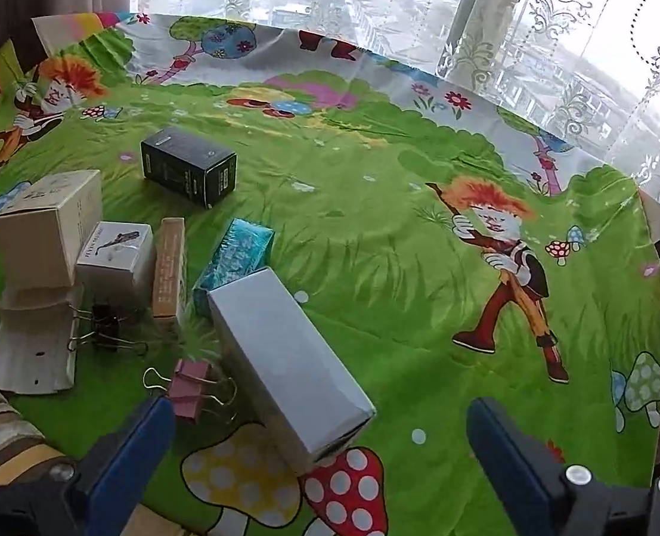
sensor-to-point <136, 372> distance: 18.9 centimeters
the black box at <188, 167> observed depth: 26.9 centimeters
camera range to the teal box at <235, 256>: 22.8 centimeters
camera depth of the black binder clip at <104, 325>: 17.9 centimeters
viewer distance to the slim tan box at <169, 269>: 20.6 centimeters
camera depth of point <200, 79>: 48.1 centimeters
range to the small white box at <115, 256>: 19.2 centimeters
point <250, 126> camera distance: 39.7 centimeters
